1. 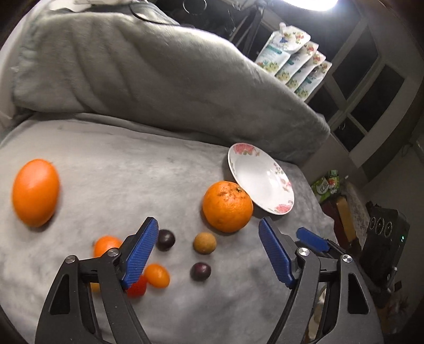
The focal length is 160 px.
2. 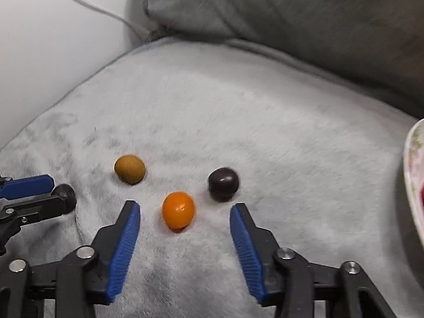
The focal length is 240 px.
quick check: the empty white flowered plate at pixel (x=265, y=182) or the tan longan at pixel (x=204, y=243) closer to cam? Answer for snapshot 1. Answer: The tan longan is in front.
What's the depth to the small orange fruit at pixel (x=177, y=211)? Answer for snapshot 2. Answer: About 159 millimetres from the camera.
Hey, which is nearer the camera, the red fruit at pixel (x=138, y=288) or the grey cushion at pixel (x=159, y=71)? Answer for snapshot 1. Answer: The red fruit is closer to the camera.
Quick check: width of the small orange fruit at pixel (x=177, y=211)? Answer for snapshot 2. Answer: 27 millimetres
